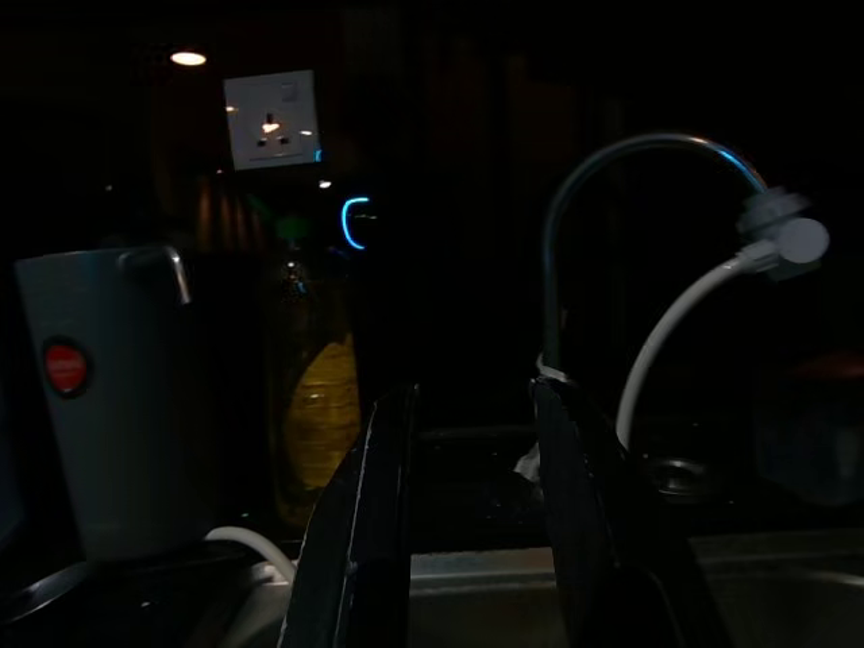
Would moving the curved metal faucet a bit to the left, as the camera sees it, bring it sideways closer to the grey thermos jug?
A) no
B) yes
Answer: B
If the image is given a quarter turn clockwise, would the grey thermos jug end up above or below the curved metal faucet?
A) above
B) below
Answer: A
